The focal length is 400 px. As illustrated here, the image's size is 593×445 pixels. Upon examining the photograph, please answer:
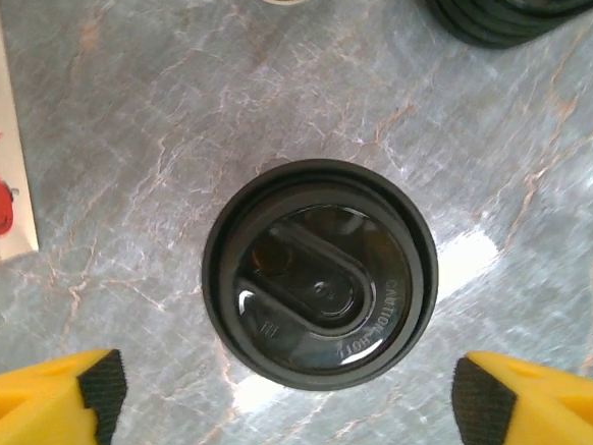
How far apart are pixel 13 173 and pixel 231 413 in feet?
0.646

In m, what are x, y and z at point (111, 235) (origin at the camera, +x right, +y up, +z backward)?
(-0.112, -0.008, -0.239)

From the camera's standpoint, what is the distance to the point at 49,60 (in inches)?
8.85

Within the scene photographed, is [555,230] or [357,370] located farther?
[555,230]

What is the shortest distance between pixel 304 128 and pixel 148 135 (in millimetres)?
92

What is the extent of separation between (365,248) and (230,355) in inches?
5.97

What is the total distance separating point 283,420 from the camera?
260mm

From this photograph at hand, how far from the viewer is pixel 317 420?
10.30 inches

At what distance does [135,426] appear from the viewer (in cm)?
25.5

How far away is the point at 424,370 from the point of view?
10.31 inches

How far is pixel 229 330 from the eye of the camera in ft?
0.475

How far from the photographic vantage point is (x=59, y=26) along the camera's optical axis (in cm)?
22.3

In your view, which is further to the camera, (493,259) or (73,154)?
(493,259)

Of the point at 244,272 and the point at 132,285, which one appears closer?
the point at 244,272

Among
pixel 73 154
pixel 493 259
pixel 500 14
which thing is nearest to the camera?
pixel 500 14

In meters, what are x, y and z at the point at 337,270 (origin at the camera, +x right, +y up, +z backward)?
(0.014, -0.017, -0.141)

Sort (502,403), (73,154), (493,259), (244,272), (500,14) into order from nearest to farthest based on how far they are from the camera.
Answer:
(502,403)
(244,272)
(500,14)
(73,154)
(493,259)

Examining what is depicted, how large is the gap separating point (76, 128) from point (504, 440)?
248mm

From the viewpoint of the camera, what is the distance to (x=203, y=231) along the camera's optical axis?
0.242 m

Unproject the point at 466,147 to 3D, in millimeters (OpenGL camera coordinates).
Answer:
(103, 46, -246)

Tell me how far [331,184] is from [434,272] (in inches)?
2.02

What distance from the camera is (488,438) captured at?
8.1 cm

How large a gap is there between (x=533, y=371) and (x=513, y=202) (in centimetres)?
19.8
